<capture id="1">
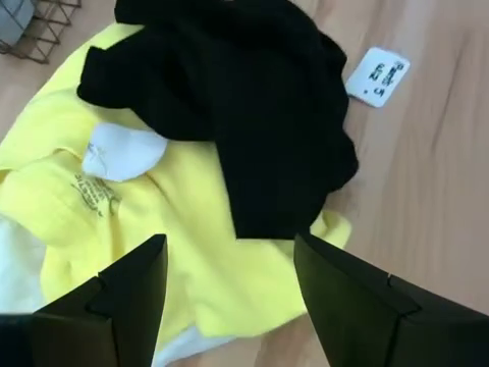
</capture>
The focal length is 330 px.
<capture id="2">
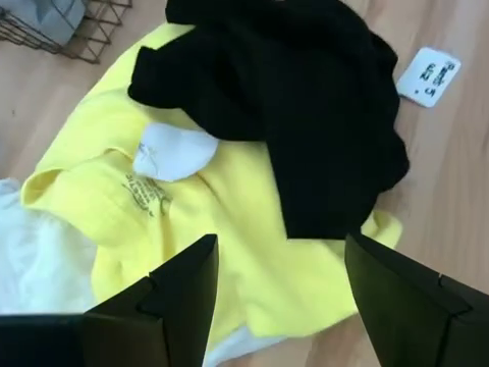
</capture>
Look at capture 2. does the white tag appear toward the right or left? right
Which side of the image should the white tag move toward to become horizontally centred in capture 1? left
